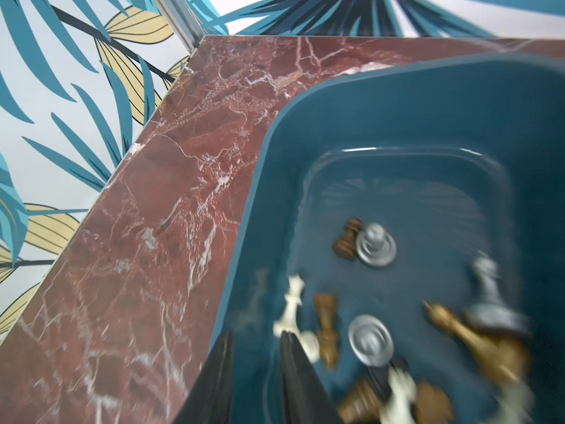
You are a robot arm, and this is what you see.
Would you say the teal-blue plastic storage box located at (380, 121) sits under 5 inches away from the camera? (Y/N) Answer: N
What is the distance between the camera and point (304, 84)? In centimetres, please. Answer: 26.8 centimetres, roughly.
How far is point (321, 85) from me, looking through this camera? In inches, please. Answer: About 6.7 inches from the camera.
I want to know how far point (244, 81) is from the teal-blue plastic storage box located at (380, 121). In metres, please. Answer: Roughly 0.194 metres.
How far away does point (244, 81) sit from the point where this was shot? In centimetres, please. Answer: Its depth is about 30.4 centimetres.
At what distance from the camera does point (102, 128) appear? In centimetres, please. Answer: The camera is 36.3 centimetres from point (102, 128).
